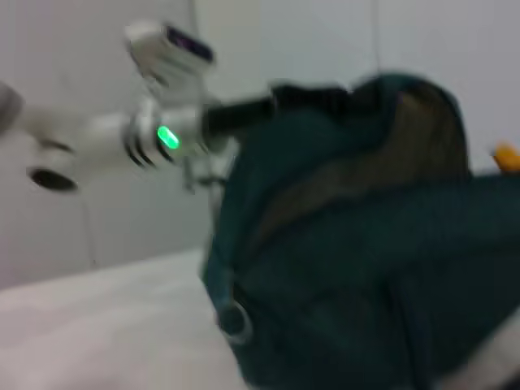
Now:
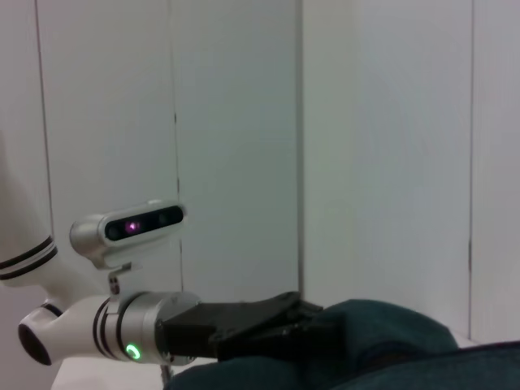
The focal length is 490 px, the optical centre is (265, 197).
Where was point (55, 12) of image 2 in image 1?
out of view
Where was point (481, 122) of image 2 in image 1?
[386, 27]
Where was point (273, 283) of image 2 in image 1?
[195, 235]
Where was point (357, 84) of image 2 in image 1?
[261, 17]
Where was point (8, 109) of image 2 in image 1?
out of view
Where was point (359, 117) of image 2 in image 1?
[267, 49]
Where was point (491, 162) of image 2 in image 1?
[399, 62]
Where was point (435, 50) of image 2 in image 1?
out of view
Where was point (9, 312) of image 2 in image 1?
out of view
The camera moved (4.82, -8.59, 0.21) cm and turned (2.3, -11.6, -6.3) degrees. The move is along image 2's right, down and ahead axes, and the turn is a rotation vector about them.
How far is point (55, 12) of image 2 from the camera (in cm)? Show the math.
In image 1: out of view, so can't triangulate
Estimated depth ≈ 114.1 cm
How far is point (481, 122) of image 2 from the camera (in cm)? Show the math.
In image 1: (386, 27)
Lens distortion: small
With the camera's turn undone = (386, 27) rotated by (-2.3, 11.6, 6.3) degrees = (515, 57)
Parallax in y = 57 - 122 = -65 px
Pixels from centre = 57 - 197 = -140 px
Depth = (focal length × move down - pixels from centre × move ahead) / parallax = (490 × (-8.59) - (-140) × 0.21) / (-65) = (-4209.1 - (-29.4)) / (-65) = -4179.7 / (-65) = 64.3 cm
